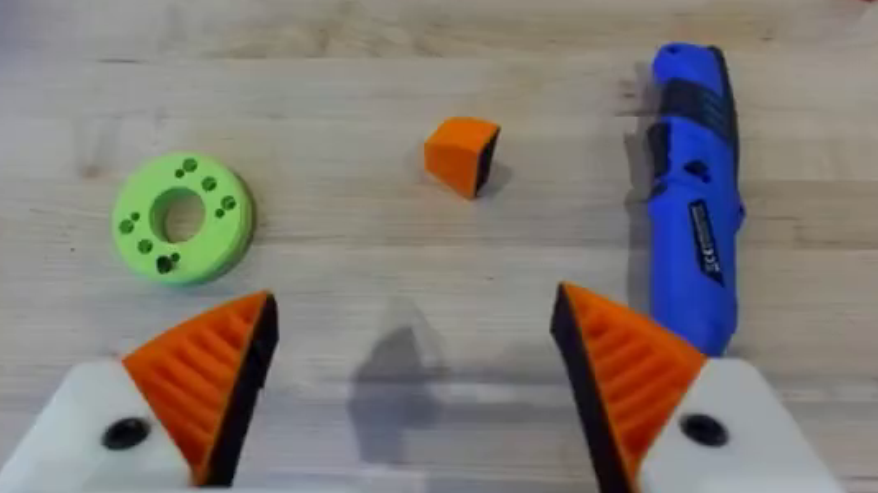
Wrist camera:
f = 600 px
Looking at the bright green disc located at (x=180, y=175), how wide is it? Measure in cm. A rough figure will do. roughly 9 cm
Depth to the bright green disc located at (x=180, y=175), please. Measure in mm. About 404 mm from the camera.
